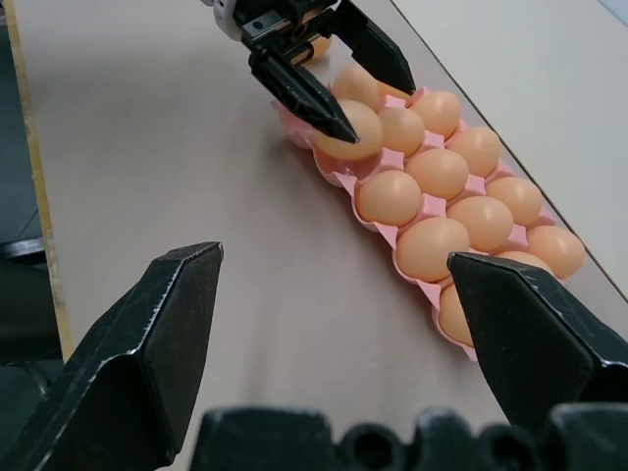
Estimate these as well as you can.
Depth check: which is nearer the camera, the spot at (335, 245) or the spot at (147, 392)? The spot at (147, 392)
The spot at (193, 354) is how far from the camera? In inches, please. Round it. 3 in
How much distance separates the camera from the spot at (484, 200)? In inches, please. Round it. 10 in
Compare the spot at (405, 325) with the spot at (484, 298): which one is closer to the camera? The spot at (484, 298)
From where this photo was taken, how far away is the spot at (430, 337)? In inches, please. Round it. 10 in
